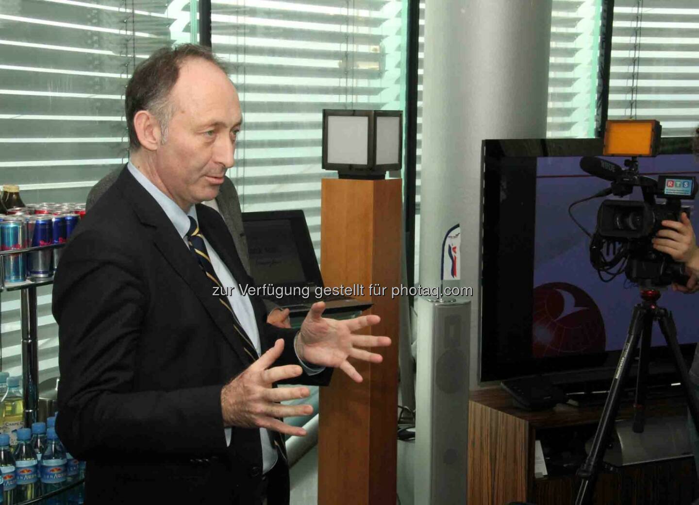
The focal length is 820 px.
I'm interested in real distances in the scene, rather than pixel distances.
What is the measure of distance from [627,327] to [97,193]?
1.92 meters

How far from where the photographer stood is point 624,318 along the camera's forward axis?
9.82ft

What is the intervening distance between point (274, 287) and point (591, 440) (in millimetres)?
1228

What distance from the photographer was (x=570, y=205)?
285cm

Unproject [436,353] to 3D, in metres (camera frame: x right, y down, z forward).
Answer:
(0.27, 0.31, 2.53)

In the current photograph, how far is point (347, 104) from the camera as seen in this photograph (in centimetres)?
473

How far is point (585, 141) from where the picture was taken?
288cm

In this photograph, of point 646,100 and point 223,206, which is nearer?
point 223,206

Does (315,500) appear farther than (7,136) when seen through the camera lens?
Yes

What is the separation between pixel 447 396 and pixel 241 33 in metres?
2.06

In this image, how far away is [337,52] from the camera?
459 cm

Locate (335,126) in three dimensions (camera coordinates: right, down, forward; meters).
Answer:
(-0.05, -0.46, 2.98)

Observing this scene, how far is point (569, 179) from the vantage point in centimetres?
284

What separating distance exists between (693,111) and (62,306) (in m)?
5.74

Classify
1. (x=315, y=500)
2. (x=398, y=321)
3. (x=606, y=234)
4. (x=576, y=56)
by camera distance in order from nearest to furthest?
(x=606, y=234), (x=398, y=321), (x=315, y=500), (x=576, y=56)

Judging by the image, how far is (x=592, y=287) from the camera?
2.92m

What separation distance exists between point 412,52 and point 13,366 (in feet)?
11.3

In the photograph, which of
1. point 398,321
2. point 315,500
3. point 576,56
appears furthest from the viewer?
point 576,56

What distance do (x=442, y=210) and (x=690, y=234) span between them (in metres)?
1.20

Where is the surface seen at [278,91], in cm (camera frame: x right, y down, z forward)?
(-35, -81, 410)

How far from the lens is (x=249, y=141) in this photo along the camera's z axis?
390 cm

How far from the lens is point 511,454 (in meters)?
2.62

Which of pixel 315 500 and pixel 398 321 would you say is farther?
pixel 315 500
